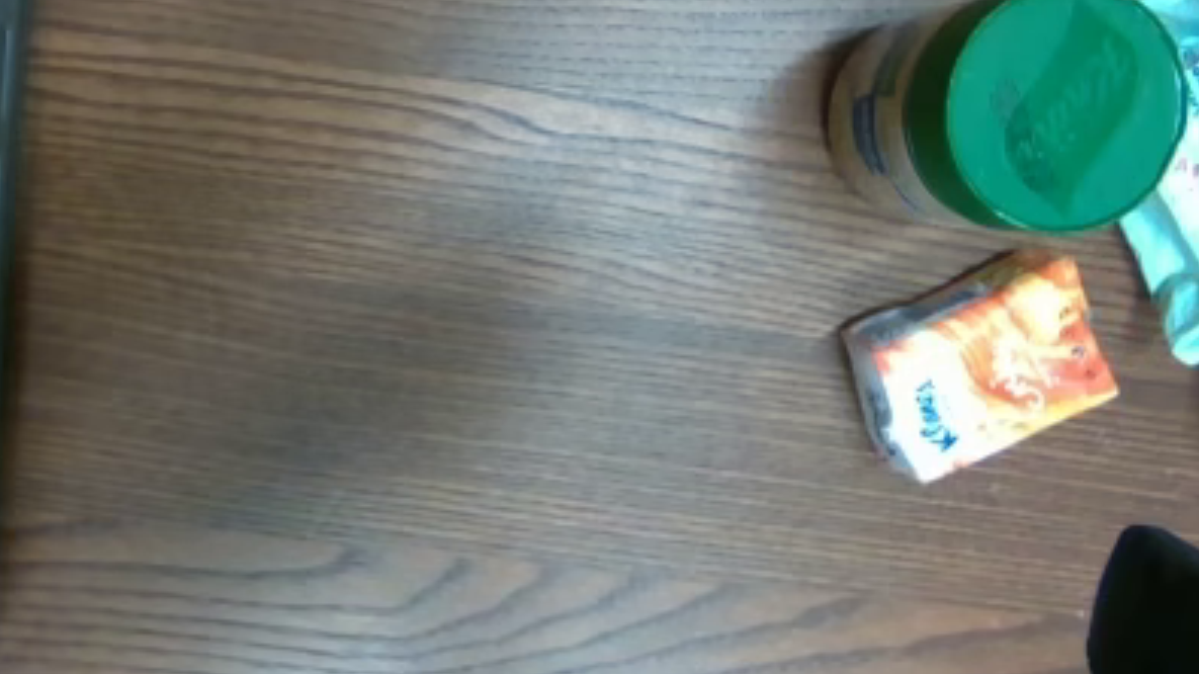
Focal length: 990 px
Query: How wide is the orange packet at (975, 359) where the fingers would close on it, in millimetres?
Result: Somewhere near 54 mm.
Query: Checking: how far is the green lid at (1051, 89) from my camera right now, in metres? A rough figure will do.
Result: Close to 0.24 m.
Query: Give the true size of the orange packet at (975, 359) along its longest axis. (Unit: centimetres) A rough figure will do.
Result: That's around 8 cm.
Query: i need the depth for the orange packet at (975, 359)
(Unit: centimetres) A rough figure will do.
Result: It's roughly 32 cm from the lens.
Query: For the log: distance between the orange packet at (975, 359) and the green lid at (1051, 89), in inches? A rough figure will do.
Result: I get 4 in.
